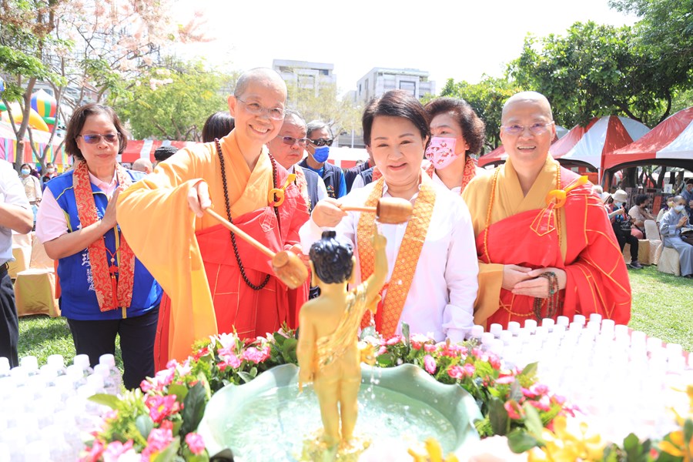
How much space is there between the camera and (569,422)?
1.03m

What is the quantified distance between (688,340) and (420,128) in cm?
558

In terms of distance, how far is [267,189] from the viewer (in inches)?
98.5

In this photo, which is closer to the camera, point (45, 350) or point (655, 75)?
point (45, 350)

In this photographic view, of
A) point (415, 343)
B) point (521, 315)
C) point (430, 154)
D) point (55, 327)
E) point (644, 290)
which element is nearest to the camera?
point (415, 343)

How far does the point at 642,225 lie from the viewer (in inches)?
453

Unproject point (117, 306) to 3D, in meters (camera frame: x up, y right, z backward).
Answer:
(-0.44, -1.34, -2.78)

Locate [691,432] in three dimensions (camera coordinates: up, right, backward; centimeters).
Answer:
(-38, 64, -89)

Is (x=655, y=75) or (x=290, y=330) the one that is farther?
(x=655, y=75)

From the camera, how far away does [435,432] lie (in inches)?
50.4

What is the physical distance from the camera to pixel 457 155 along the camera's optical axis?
132 inches

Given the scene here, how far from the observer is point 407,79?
75375mm

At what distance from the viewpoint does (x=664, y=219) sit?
32.8 ft

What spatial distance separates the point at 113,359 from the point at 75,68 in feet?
42.3

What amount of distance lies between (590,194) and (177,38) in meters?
14.4

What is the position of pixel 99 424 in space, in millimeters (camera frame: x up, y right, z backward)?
(-511, -652, -1255)

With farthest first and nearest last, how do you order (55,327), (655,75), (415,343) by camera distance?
(655,75), (55,327), (415,343)

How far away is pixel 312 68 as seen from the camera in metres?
75.5

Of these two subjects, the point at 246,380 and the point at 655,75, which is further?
the point at 655,75

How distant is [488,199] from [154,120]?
2864cm

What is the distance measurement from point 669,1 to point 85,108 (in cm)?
1486

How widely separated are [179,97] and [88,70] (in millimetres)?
14815

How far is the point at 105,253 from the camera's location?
2.82m
